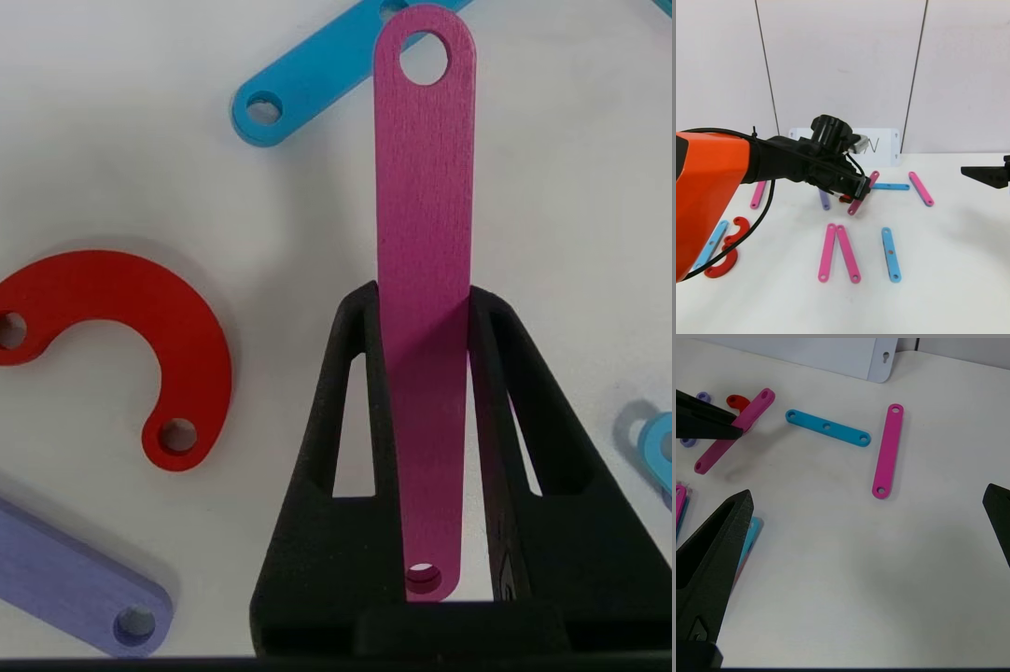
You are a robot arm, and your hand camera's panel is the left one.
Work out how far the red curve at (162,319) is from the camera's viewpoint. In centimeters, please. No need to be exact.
~16 cm.

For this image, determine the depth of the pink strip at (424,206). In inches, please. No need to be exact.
~4 in.

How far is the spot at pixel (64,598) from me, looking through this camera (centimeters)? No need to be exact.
~16 cm.

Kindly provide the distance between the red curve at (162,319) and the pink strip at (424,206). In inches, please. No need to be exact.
~3 in.

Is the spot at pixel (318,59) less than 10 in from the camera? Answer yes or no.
Yes.

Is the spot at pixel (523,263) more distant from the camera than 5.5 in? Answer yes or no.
Yes.

